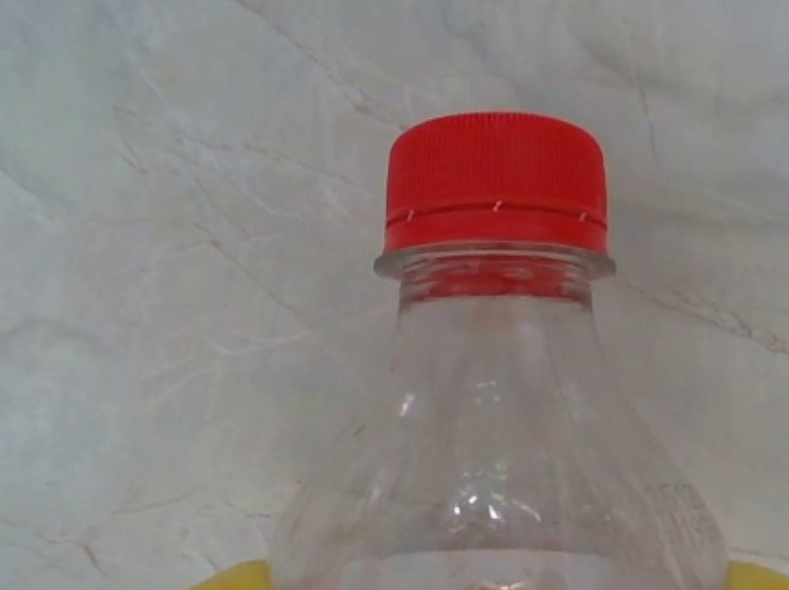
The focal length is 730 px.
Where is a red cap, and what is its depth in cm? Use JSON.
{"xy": [497, 177], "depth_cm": 8.3}
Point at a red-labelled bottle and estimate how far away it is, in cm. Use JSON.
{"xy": [497, 568], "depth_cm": 6.9}
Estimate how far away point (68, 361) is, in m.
0.135
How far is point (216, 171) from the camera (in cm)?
13.8
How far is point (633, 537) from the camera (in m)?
0.073
